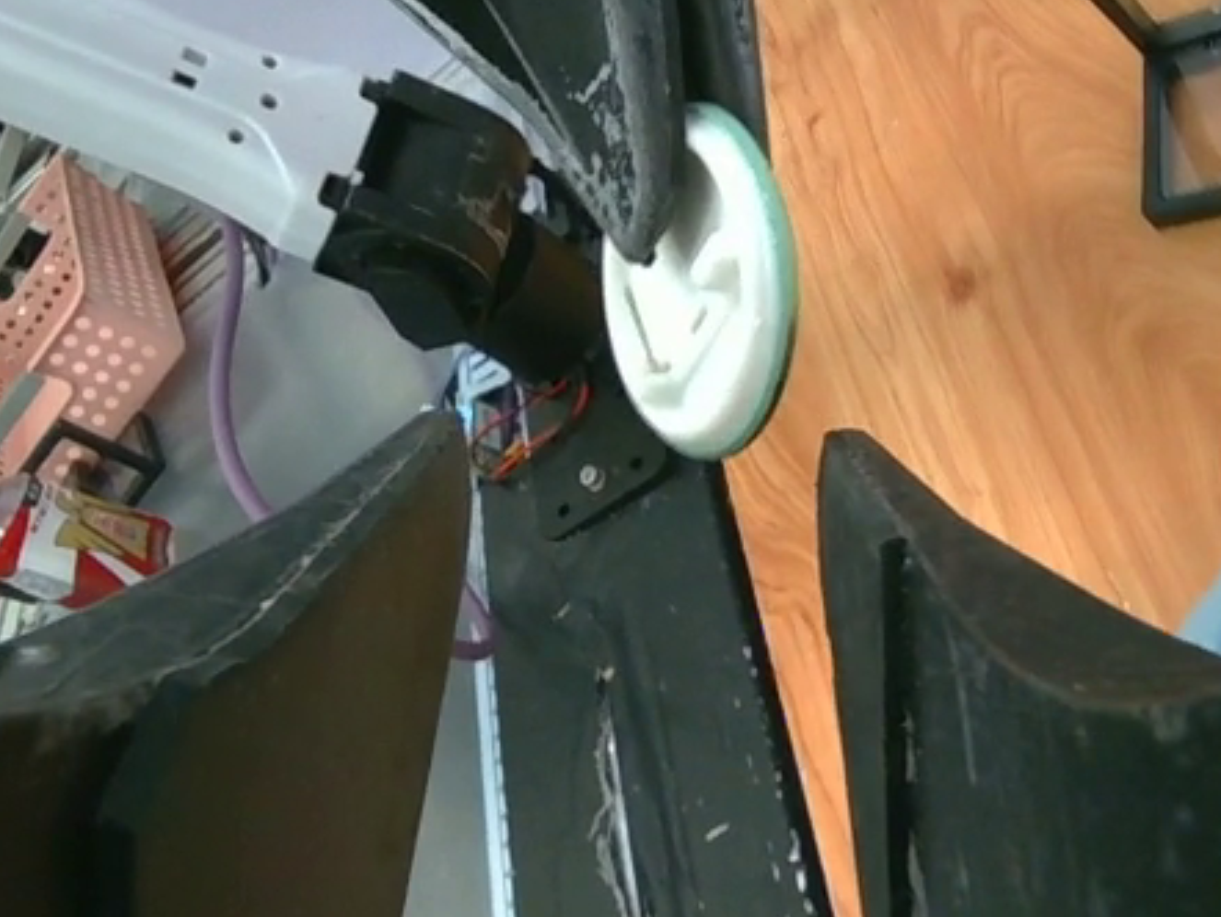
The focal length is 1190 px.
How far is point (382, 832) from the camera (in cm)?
10.7
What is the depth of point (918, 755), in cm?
7.7
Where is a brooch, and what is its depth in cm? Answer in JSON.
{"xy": [703, 305], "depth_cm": 13.6}
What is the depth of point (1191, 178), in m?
0.396
